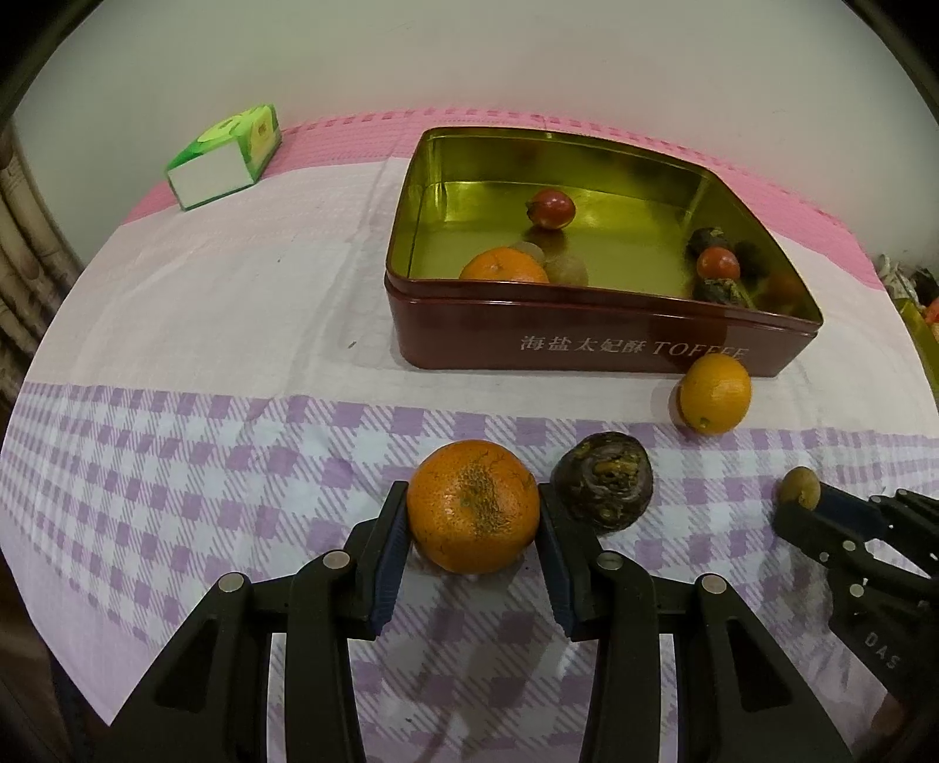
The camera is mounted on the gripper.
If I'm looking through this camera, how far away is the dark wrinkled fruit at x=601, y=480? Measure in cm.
12

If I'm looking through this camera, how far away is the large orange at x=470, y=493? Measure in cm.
10

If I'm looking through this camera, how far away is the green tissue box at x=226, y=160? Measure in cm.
23

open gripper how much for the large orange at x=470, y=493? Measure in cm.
4

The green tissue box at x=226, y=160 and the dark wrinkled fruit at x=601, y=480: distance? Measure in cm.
40

